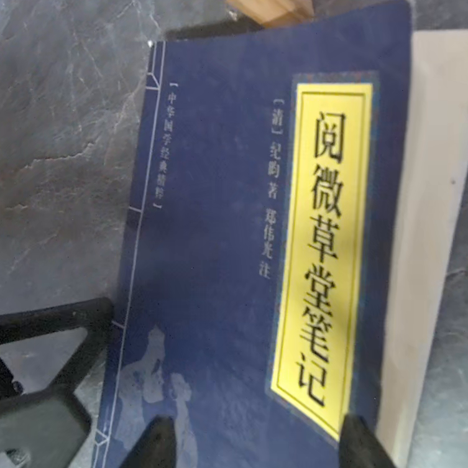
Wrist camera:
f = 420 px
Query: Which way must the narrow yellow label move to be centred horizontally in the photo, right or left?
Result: left
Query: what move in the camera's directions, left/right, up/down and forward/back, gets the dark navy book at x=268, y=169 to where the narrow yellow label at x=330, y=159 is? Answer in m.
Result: 0.016 meters right, then 0.001 meters up, then 0.019 meters back
